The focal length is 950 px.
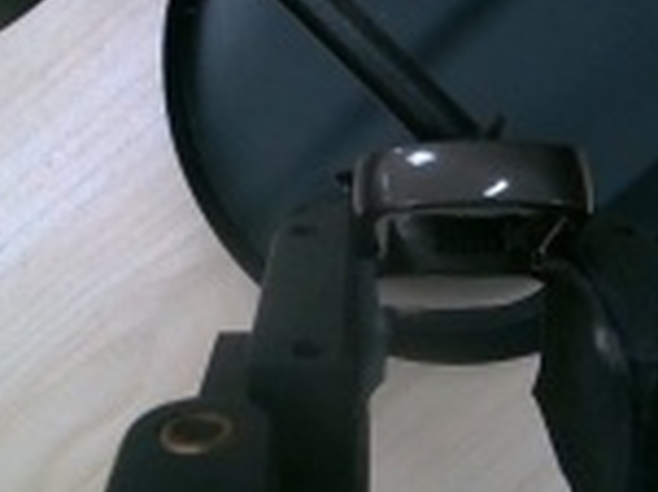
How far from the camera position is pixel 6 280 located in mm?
272

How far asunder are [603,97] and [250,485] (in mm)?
221

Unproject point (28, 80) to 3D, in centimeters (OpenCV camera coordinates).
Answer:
(-8.2, -4.6, 26.2)

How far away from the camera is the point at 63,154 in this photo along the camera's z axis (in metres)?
0.265

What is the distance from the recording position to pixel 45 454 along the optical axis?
0.922ft

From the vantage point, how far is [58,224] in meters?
0.269

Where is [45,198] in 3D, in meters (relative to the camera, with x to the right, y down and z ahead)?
(-0.079, -0.014, 0.267)

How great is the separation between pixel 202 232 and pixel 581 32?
0.394ft

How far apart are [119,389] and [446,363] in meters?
0.095

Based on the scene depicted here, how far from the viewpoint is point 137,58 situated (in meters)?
0.261

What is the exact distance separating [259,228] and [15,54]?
0.082m

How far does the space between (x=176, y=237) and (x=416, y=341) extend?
0.074m

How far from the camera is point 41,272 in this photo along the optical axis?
0.889 ft

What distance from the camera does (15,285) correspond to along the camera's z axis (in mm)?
272

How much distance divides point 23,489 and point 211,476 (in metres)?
0.237

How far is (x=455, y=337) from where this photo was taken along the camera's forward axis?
270mm

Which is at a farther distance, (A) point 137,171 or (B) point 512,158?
(A) point 137,171

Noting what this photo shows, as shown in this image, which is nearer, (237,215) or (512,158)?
(512,158)

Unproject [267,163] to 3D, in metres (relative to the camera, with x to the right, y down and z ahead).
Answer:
(-0.017, -0.023, 0.265)

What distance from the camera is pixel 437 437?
281mm
